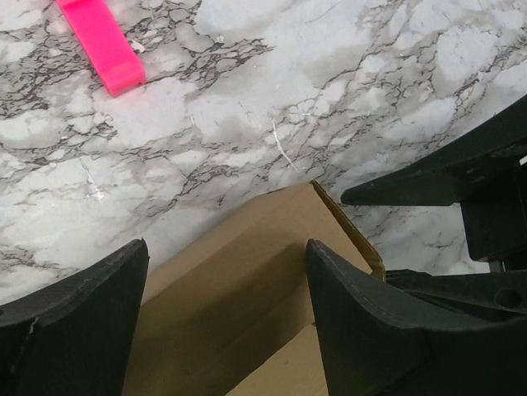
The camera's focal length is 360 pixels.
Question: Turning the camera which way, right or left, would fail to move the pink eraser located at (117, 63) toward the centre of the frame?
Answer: right

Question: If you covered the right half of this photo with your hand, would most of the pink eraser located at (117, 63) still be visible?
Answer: yes

